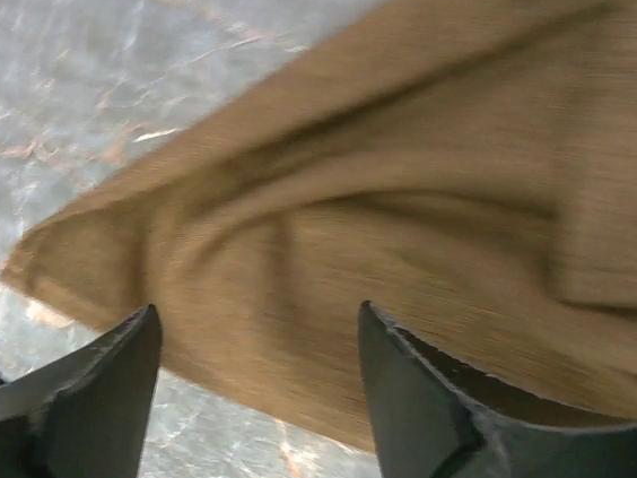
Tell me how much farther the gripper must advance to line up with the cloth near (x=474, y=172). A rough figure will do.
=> 6 centimetres.
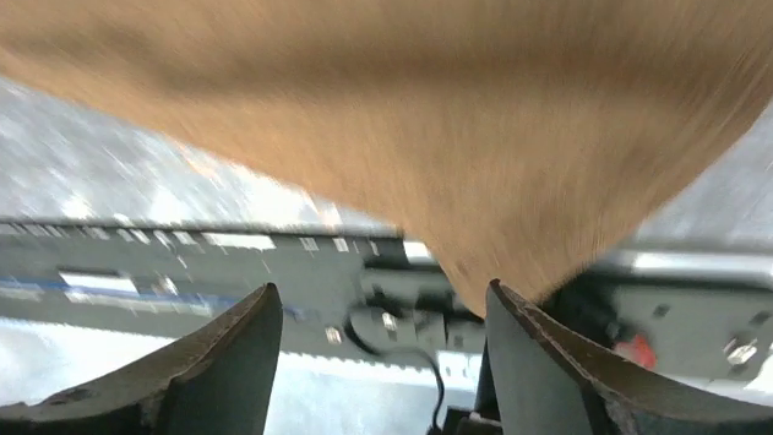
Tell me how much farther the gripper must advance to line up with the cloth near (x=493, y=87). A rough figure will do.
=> 9 centimetres.
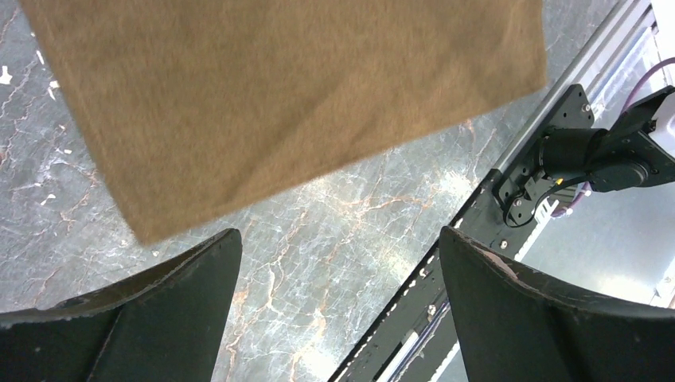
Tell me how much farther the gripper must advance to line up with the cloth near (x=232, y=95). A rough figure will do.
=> 15 centimetres.
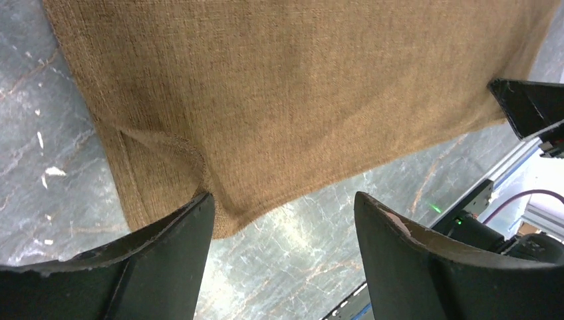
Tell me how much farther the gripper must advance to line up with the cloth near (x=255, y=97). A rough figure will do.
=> 7 centimetres.
